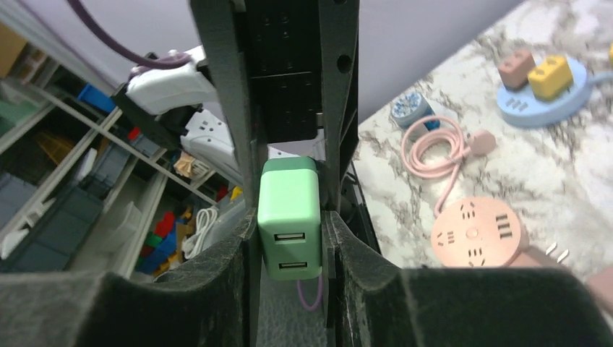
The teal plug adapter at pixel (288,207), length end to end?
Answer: 54 mm
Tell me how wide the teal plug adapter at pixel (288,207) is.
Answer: 24 mm
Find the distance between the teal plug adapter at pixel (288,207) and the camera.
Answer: 124 mm
